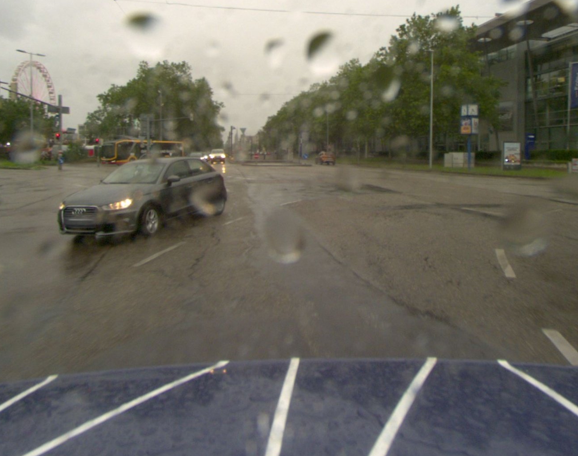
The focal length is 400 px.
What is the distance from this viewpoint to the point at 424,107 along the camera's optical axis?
39.0m

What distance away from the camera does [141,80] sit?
2310 inches

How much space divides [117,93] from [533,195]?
2329 inches

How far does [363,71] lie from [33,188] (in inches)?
1887

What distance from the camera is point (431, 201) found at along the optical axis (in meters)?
11.7

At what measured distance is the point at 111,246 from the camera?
24.2ft

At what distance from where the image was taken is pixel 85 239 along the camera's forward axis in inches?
270

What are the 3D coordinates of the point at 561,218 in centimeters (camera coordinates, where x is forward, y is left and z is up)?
(915, -619, 23)

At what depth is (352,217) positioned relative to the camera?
31.1ft

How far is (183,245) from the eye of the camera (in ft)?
24.2

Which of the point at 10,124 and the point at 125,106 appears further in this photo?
the point at 125,106

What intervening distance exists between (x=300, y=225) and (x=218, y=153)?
47.6m

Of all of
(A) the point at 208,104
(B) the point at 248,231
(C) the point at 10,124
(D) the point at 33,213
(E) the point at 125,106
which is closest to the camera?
(B) the point at 248,231

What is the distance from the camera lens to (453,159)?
128 ft

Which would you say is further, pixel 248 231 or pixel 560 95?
pixel 560 95

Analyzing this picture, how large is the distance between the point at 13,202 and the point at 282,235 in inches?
419

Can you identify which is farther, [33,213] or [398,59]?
[398,59]

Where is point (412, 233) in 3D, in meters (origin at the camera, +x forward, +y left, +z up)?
(7.69, -2.32, -0.06)

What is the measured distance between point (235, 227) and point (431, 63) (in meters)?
37.7

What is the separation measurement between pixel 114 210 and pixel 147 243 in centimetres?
83

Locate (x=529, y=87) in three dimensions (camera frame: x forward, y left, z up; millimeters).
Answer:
(56381, -35703, 20663)

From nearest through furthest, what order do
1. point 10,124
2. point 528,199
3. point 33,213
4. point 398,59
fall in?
point 33,213 < point 528,199 < point 398,59 < point 10,124

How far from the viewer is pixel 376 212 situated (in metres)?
10.0
